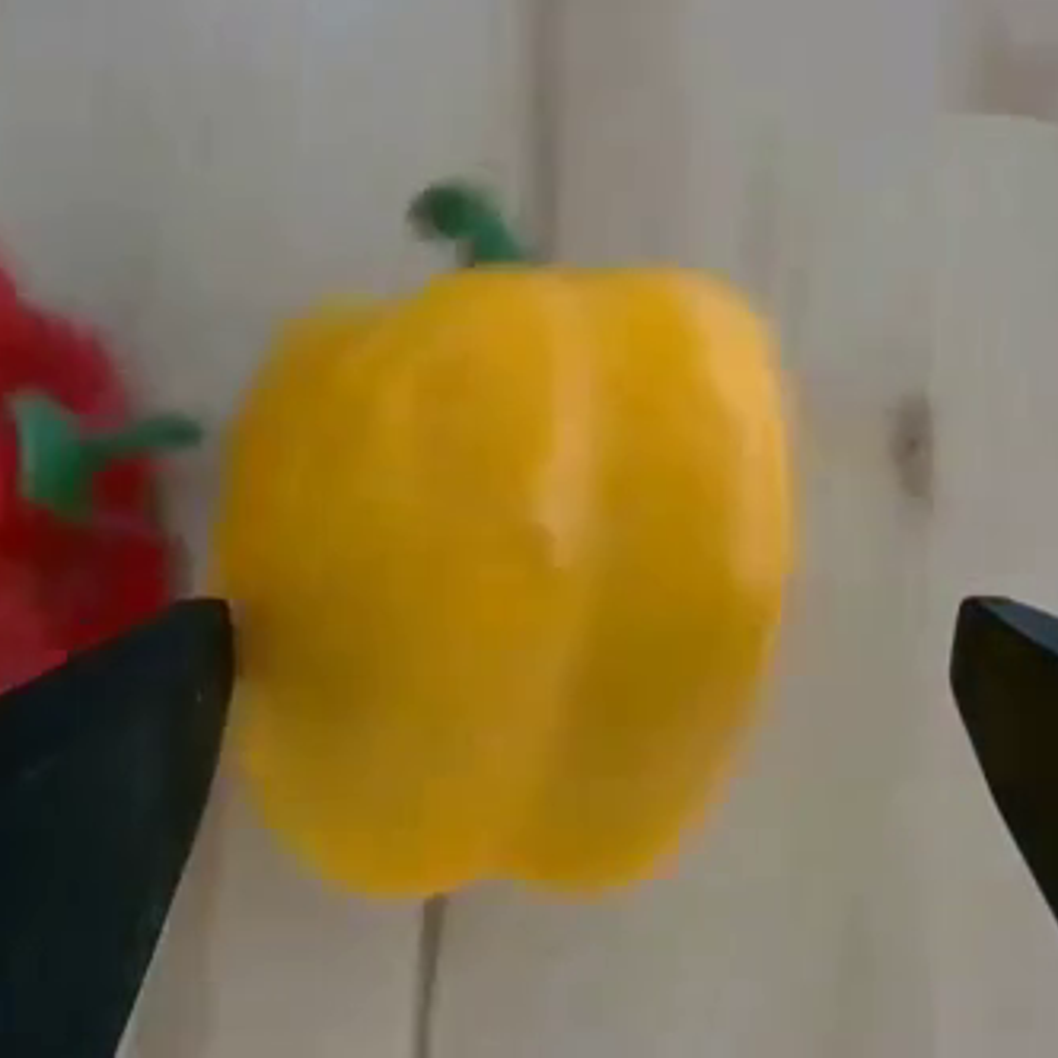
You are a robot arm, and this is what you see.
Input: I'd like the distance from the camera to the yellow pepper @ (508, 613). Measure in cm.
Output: 10.4 cm
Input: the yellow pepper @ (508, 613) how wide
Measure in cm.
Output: 6.3 cm
